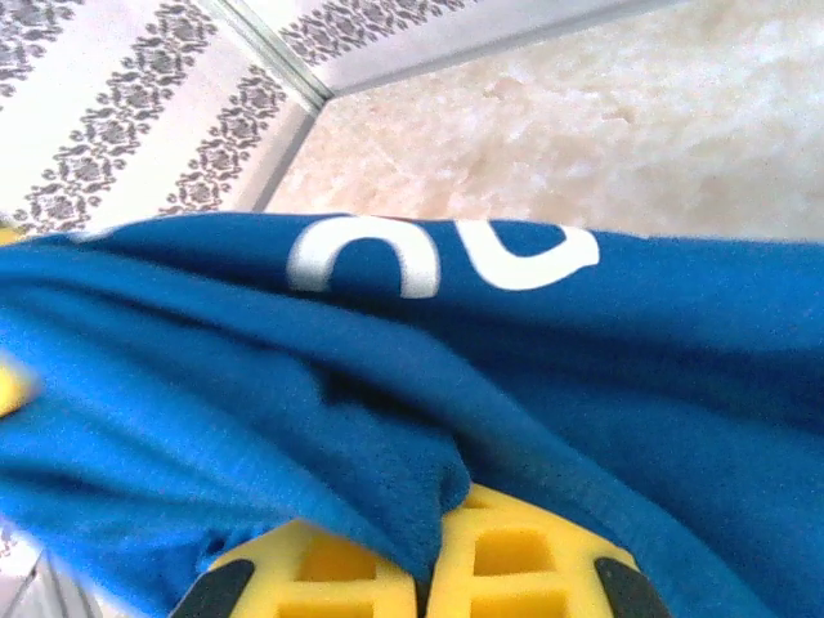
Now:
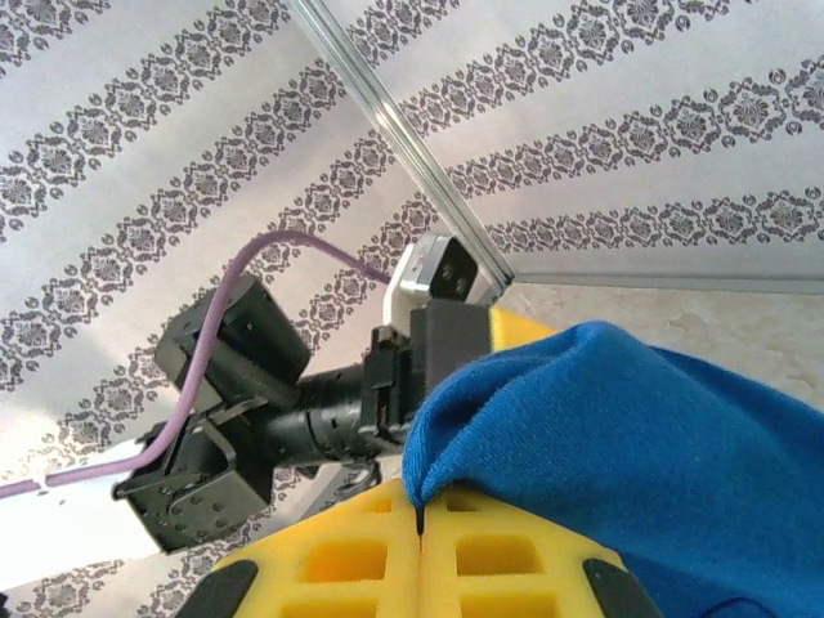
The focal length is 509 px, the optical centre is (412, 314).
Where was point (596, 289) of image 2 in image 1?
[411, 81]
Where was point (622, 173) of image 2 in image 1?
out of view
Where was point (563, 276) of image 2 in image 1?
[379, 78]
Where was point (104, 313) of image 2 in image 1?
out of view
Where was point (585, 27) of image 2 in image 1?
out of view
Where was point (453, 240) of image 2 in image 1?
moved
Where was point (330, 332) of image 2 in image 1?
[101, 195]
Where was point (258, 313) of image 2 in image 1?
moved
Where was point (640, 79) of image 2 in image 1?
out of view
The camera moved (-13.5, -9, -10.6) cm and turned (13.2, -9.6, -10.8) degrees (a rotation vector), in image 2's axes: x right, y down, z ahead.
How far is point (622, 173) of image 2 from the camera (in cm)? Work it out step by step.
Match in image 1: out of view, so can't triangulate
Estimated depth ≈ 65.3 cm
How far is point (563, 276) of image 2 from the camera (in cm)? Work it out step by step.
Match in image 1: (379, 78)
Lens distortion: small
Corrected for the turn = (379, 78) rotated by (-13.2, 9.6, 10.8) degrees = (495, 213)
Shift in x = 495 - 563 = -68 px
Pixels from centre = 495 - 412 = 83 px
Depth = (focal length × move right - pixels from centre × move ahead) / shift = (509 × (-13.5) - 83 × (-10.6)) / (-68) = (-6871.5 - (-879.8)) / (-68) = -5991.7 / (-68) = 88.1 cm
